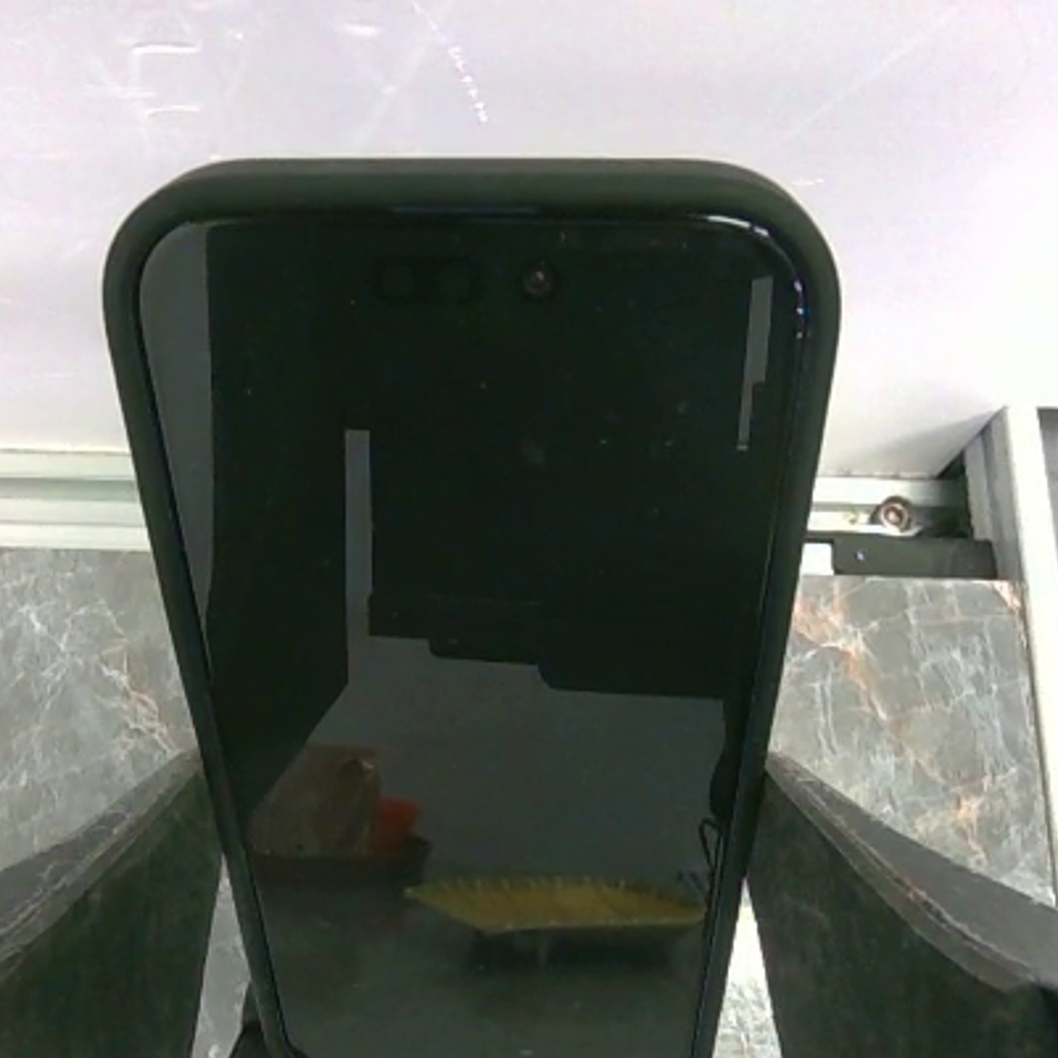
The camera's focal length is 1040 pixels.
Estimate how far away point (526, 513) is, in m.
0.110
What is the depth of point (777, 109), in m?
0.207
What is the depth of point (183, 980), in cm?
12.3
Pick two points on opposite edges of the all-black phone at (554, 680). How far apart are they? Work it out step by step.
Real span ≈ 7.2 cm
Edges: (183, 676), (777, 683)
Span in the image = √((777 − 183)² + (683 − 676)²) = 594 px
